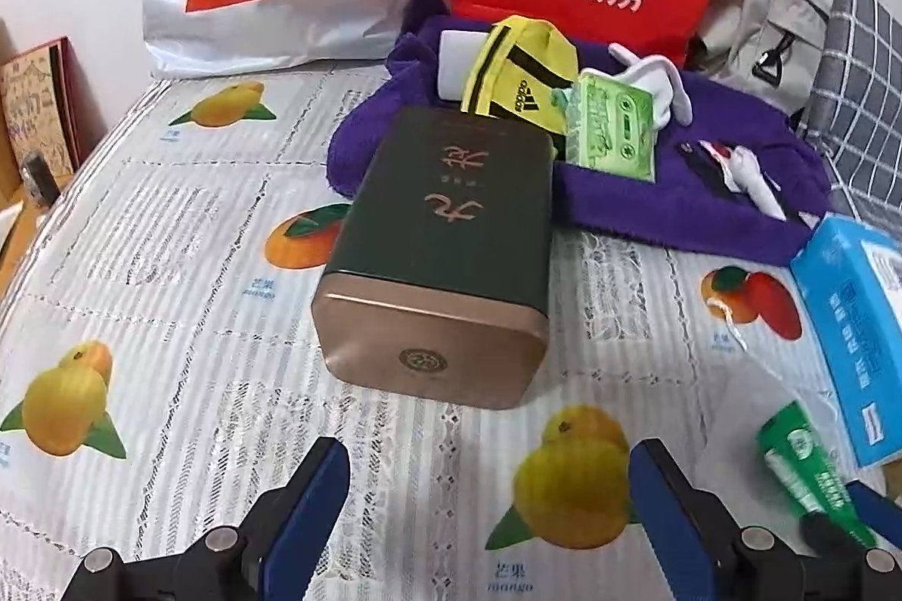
[INFO] deeper of the towel at (648, 199) and the white sock at (656, 78): the white sock
[INFO] the dark green tin at (443, 252) measured width: 7.5 centimeters
[INFO] the light green tissue packet at (611, 123)-the dark green tin at (443, 252) closer to camera: the dark green tin
